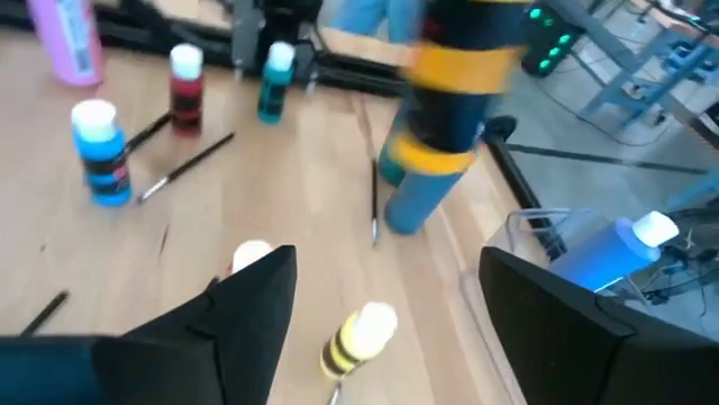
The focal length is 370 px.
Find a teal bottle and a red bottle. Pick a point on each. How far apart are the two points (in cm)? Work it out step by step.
Teal bottle: pixel (278, 71), depth ≈ 42.7 cm
Red bottle: pixel (185, 55), depth ≈ 35.7 cm
Difference in the image plane ≈ 7.6 cm
Depth difference = 42.7 − 35.7 = 7.0 cm
Straight-line distance = √(difference in the image plane² + depth difference²) = √(7.6² + 7.0²) = 10.3 cm
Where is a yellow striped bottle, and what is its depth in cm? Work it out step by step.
Position in the image: (355, 343)
Edges: (342, 324), (375, 356)
Apparent size = √((375 − 342)² + (356 − 324)²) = 46 px
Real size ≈ 3.3 cm
Distance from the camera = focal length × real size ÷ apparent size = 370 × 3.3 ÷ 46 = 26.5 cm
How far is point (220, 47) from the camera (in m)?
0.506
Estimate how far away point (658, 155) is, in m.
3.071
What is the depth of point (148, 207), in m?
0.352
